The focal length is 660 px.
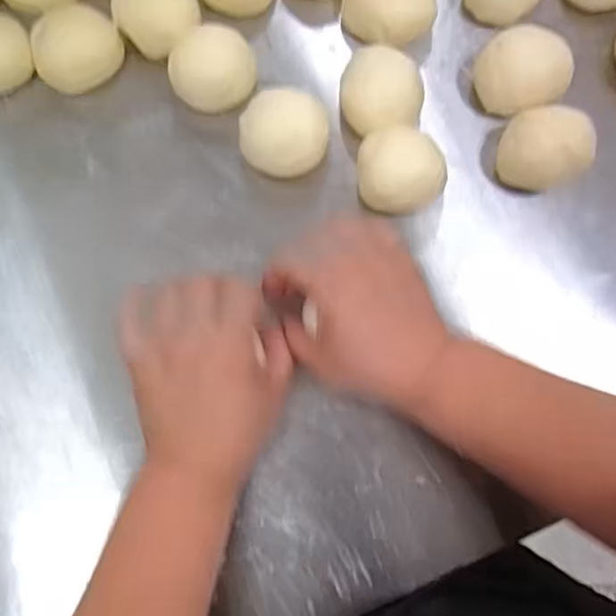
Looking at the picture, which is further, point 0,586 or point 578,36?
point 578,36

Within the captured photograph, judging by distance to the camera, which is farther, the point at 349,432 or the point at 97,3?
the point at 97,3

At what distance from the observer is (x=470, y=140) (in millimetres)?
475

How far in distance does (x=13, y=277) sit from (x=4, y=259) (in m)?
0.01

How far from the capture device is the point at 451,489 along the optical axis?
411 millimetres

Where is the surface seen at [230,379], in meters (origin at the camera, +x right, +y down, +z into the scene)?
(-0.044, 0.041, 0.379)

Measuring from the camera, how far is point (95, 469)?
422 mm

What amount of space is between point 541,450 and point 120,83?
388 mm

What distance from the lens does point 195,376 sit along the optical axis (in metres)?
0.38

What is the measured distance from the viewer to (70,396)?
43.3 centimetres

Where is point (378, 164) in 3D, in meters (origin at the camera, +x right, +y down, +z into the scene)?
(0.046, -0.094, 0.433)

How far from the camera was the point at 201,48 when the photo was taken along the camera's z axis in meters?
0.45

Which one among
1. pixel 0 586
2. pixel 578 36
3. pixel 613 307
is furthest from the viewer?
pixel 578 36

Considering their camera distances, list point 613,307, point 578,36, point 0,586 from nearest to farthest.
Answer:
point 0,586 → point 613,307 → point 578,36

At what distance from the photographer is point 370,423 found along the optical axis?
1.405 feet

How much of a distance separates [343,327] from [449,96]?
21.5 centimetres

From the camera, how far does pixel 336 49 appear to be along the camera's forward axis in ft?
1.63

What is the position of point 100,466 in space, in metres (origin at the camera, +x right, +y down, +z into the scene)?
(-0.133, 0.101, 0.422)

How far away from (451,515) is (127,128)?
34.9 cm

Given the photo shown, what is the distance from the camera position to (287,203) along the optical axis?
46.8cm

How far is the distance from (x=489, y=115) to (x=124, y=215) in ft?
0.89

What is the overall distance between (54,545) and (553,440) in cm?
30.2

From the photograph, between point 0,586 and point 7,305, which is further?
point 7,305
